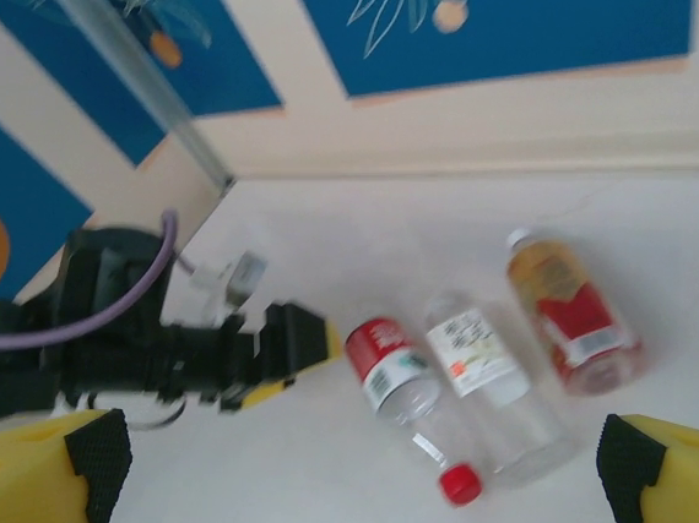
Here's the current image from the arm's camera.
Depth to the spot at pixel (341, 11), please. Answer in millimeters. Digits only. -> 588
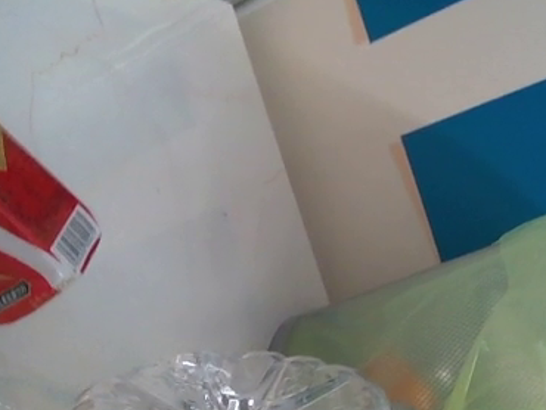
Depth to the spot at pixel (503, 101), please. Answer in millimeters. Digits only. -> 606
